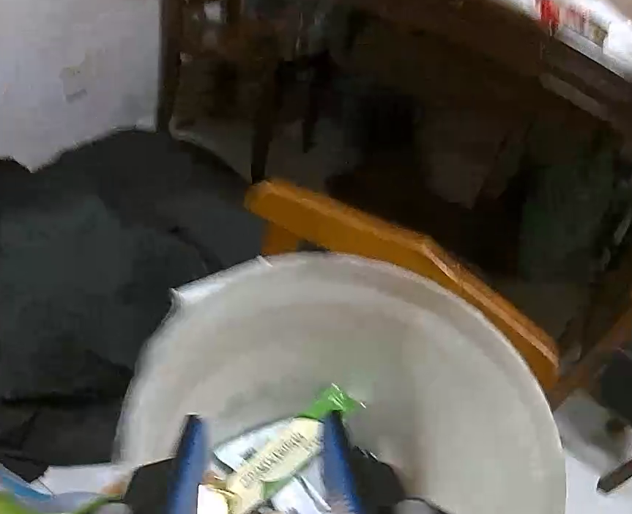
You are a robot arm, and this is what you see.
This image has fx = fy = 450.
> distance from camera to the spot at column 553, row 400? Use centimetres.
I'd estimate 82.7 cm.
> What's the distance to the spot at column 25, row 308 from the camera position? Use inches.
Maybe 26.8 in.
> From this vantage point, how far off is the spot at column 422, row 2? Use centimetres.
50.1 cm.
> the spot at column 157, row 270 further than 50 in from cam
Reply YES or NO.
NO
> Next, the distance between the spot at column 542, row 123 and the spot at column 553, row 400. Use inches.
About 22.2 in.
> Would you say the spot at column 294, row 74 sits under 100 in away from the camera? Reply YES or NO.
YES
